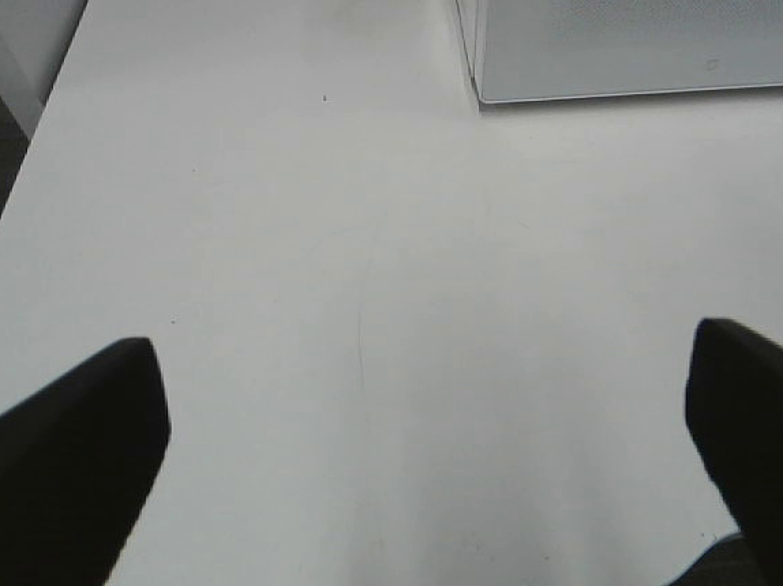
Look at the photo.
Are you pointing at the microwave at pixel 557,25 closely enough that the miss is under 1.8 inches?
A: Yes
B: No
B
